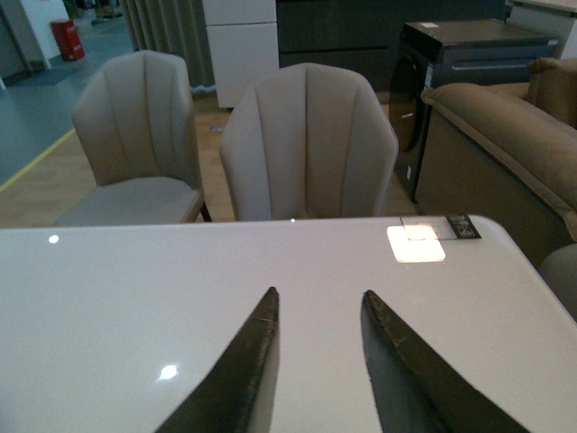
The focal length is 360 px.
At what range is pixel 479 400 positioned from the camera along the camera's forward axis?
63mm

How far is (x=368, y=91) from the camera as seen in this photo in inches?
37.69

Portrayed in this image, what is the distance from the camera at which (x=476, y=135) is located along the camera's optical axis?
130.6cm

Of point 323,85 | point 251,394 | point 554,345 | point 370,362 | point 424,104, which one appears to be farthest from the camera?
point 424,104

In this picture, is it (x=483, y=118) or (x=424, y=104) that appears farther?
(x=424, y=104)

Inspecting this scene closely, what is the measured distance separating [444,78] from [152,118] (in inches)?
52.34

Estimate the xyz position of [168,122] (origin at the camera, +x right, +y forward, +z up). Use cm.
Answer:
(-43.8, 130.0, 35.8)

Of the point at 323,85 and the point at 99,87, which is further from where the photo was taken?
the point at 99,87

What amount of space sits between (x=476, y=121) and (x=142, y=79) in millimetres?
1222

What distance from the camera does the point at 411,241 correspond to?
0.69 meters

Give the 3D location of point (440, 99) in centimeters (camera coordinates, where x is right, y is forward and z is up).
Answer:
(67.2, 158.2, 53.7)

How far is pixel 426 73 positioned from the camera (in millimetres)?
1763

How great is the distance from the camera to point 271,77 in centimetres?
95.9

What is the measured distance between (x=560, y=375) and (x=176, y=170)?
4.330ft

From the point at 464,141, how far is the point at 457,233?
875mm

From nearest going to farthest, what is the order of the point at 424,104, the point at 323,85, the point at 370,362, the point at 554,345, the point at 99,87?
the point at 370,362, the point at 554,345, the point at 323,85, the point at 99,87, the point at 424,104

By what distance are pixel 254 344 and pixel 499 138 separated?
1.36m

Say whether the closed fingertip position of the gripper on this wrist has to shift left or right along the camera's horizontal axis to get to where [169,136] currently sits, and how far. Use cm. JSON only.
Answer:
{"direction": "left", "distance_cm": 45.1}

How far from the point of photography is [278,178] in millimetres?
1059

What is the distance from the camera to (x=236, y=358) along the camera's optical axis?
7.1cm

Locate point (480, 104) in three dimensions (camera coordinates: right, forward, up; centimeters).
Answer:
(72.0, 134.1, 43.9)

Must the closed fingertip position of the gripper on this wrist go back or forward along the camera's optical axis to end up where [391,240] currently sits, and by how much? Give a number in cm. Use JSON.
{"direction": "forward", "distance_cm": 59.2}

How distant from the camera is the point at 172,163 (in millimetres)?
1417

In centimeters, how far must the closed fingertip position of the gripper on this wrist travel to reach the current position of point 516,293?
59.8

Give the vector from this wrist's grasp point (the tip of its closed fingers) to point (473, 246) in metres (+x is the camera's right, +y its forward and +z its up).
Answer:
(0.339, 0.569, -0.026)

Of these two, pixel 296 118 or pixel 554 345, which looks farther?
pixel 296 118

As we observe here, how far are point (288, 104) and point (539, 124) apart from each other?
2.599ft
